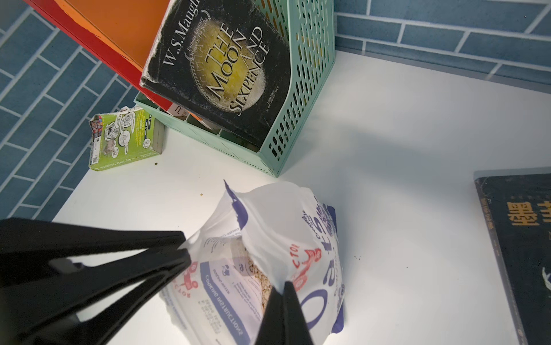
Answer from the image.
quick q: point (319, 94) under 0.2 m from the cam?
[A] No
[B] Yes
[A] No
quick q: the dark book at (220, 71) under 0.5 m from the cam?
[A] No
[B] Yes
[B] Yes
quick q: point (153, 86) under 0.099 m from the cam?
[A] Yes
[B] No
[B] No
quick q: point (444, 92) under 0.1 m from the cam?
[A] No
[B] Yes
[A] No
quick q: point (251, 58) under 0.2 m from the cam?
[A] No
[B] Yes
[A] No
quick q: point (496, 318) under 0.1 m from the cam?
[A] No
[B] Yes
[A] No
